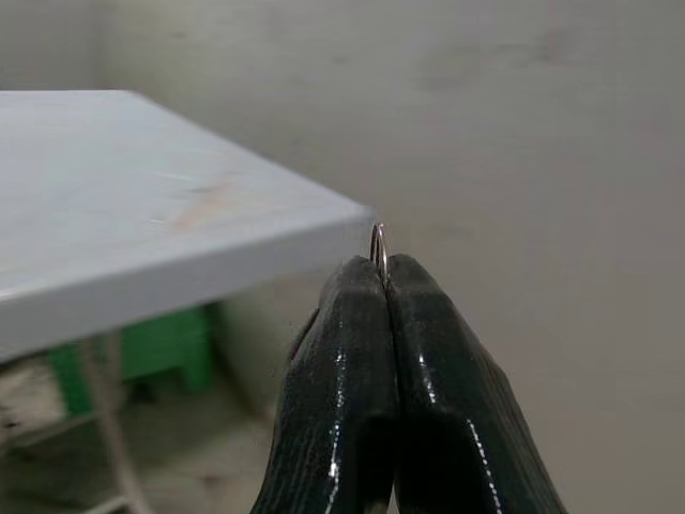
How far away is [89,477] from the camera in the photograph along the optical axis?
0.877 metres

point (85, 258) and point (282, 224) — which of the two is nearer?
point (85, 258)

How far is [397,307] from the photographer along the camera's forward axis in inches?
2.89

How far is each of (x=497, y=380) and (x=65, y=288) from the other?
269 millimetres

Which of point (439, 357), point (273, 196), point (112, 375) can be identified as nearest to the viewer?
point (439, 357)

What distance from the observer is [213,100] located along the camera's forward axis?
895 millimetres

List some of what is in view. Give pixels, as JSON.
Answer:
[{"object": "thin metal ring", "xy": [378, 245]}]

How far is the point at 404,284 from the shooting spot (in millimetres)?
79

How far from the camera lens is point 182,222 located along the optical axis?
35.2cm

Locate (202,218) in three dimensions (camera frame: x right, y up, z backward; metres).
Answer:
(-0.115, 0.027, -0.361)

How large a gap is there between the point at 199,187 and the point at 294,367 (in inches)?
15.42

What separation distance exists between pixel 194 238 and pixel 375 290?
27.6 centimetres

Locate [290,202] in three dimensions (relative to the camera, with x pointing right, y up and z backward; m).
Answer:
(-0.048, 0.045, -0.411)

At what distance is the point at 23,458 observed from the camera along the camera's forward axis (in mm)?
898

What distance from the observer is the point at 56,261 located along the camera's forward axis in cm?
28.6

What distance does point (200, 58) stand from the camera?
89.9 cm

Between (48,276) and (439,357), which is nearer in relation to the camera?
(439,357)

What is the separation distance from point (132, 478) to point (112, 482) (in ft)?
0.511
